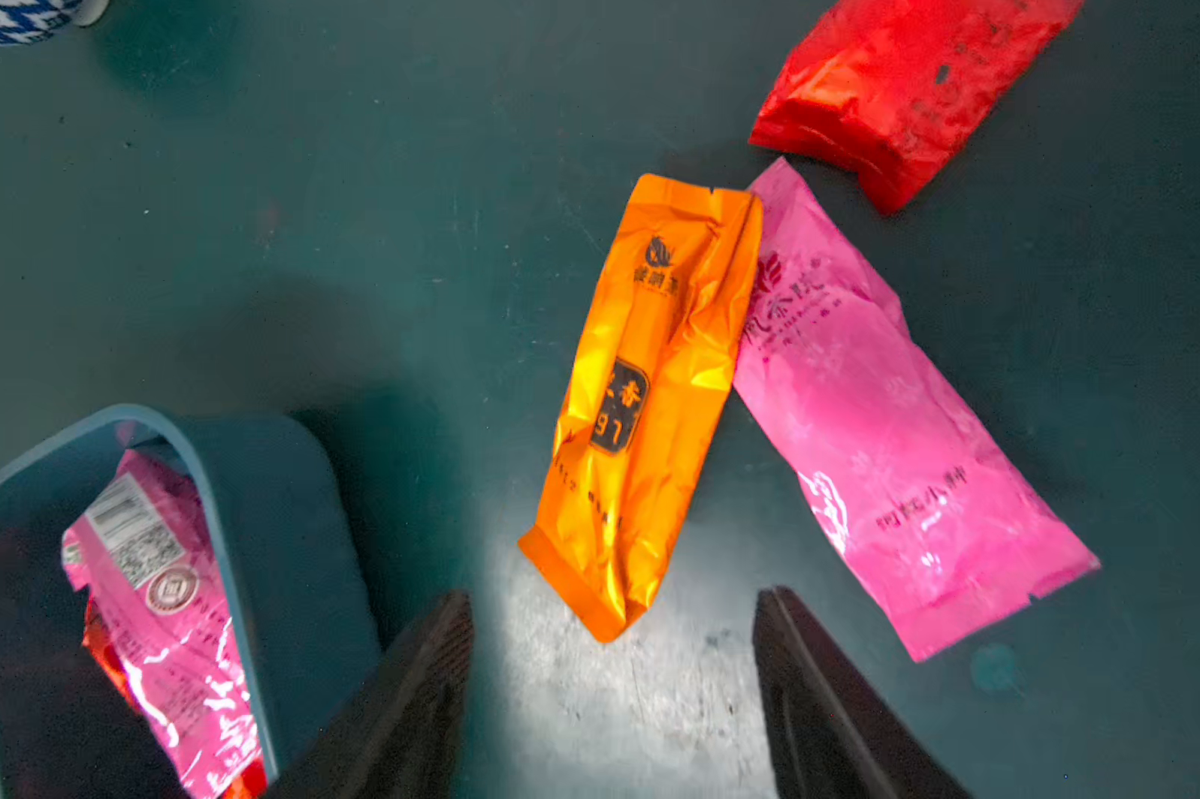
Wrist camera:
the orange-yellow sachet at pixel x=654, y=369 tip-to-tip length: 5 in
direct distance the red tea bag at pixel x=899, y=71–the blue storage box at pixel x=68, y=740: 16 in
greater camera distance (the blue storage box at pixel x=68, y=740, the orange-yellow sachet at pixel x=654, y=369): the blue storage box
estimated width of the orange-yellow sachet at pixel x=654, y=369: 2 in
